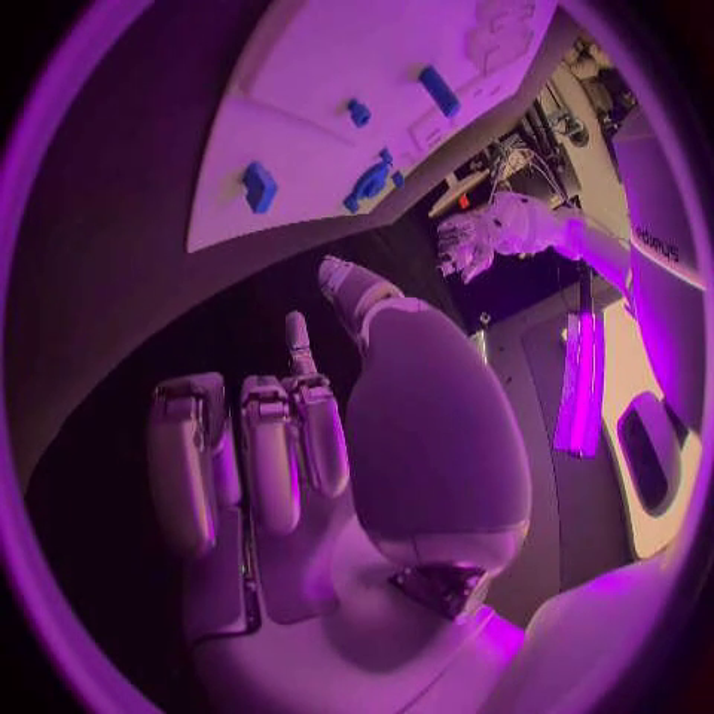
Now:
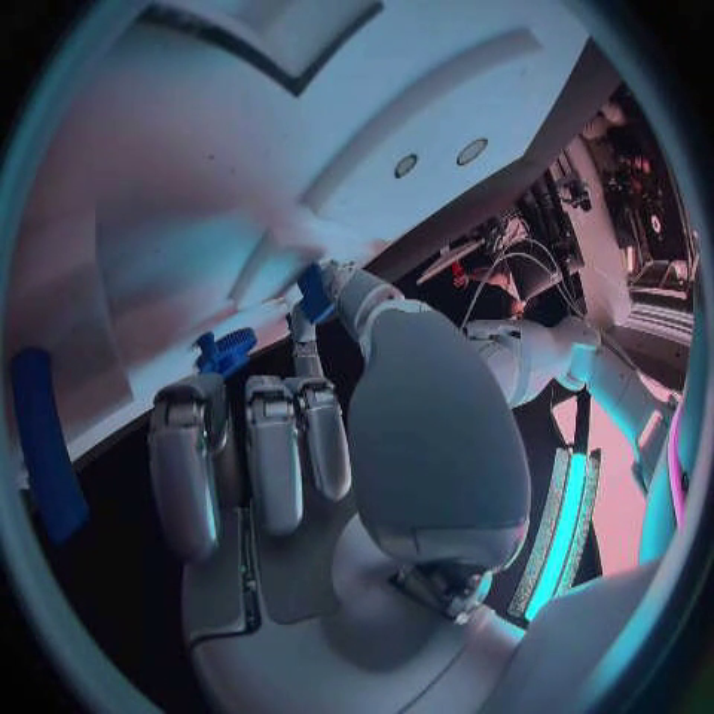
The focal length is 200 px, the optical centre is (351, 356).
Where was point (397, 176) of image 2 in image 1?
[474, 97]
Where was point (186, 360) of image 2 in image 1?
[361, 169]
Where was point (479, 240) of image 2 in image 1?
[484, 170]
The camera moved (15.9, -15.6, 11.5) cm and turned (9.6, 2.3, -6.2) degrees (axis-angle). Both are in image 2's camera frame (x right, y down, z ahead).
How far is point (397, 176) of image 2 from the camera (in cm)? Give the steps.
In image 1: (474, 97)
Lens distortion: too large to triangulate
Estimated depth: about 7.9 cm
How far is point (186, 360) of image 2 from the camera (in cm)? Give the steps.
In image 1: (361, 169)
Lens distortion: too large to triangulate
Estimated depth: about 13.2 cm
